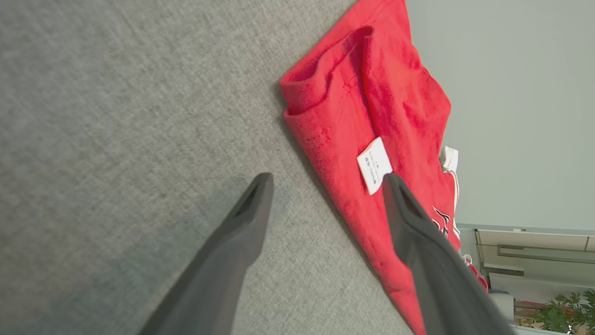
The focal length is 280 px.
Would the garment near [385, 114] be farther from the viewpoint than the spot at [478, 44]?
No.
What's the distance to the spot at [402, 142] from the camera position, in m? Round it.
Approx. 0.17 metres.
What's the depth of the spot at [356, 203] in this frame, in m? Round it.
Approx. 0.14 metres.
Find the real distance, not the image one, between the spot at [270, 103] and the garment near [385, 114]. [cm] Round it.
Approx. 8 centimetres.
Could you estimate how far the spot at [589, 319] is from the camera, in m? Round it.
Approx. 3.43 metres.
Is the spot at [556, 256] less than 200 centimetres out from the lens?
No.
